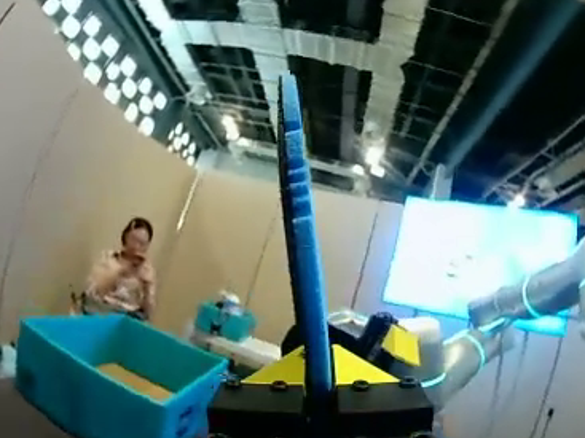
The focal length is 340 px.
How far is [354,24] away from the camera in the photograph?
158.39 inches

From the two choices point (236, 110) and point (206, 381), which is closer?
point (206, 381)

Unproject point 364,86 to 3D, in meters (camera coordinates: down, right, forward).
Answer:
(-2.156, 1.133, 5.097)

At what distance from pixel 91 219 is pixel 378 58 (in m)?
3.992

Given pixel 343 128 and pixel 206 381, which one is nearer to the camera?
pixel 206 381

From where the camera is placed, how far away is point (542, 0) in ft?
8.073

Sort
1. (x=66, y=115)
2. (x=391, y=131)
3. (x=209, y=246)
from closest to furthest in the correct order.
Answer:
(x=66, y=115), (x=209, y=246), (x=391, y=131)

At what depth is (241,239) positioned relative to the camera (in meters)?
2.690

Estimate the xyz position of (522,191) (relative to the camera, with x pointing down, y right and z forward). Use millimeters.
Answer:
(-531, 4420, 5429)

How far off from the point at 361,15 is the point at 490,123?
2.564 m

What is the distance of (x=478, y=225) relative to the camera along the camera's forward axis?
64.80 inches

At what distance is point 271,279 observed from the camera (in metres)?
2.518

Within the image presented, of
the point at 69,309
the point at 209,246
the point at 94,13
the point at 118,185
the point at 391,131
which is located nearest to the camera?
the point at 69,309

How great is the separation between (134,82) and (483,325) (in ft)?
19.923

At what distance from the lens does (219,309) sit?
1.898 m

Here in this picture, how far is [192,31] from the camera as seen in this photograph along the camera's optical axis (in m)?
4.634

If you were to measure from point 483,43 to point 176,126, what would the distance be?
5.612 meters

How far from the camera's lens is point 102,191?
7.119 ft

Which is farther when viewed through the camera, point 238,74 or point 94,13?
point 238,74

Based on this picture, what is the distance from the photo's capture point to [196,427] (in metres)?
0.547

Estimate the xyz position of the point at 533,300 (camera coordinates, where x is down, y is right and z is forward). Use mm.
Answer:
(142, 409, 459)

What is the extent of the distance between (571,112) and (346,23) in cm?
362.4

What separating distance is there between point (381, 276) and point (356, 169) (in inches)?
187.75
